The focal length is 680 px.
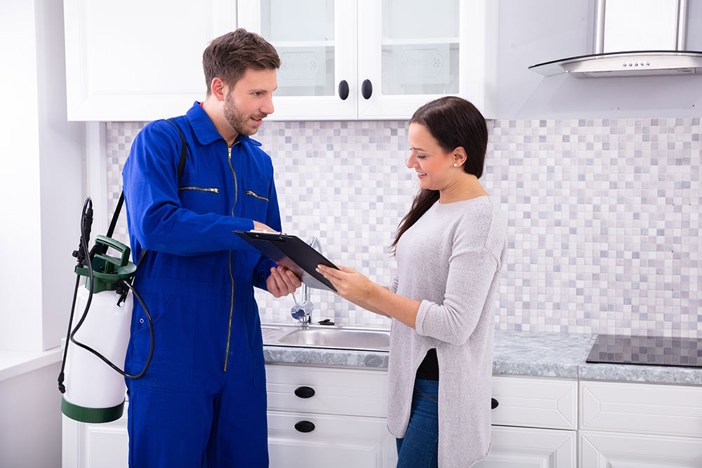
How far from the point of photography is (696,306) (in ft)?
7.54

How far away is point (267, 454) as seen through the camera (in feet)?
5.94

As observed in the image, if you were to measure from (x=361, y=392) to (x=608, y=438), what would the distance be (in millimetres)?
700

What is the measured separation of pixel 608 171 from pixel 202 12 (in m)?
1.48

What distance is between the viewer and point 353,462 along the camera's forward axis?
203cm

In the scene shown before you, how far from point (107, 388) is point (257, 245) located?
1.79 feet

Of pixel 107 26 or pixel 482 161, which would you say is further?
pixel 107 26

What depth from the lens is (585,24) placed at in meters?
2.32

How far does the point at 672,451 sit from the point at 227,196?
138cm

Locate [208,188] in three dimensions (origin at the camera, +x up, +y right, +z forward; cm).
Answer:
(11, -36, 168)

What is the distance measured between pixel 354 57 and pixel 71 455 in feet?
5.27

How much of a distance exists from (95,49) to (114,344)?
1.16 m

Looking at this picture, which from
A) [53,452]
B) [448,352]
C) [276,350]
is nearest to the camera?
[448,352]

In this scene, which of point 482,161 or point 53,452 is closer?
point 482,161

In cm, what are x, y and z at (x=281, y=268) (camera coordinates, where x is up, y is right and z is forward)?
(-9, -19, 179)

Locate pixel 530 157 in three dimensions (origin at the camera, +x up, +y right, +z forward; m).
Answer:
(0.27, 0.63, 2.39)

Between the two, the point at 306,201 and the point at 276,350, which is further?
the point at 306,201

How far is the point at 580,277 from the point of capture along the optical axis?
2.38 meters

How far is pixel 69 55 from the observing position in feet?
7.62

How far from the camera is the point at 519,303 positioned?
2426 mm

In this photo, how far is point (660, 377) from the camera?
6.00ft

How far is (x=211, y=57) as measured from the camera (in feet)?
5.54

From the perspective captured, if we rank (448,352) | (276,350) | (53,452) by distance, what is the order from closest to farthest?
(448,352), (276,350), (53,452)
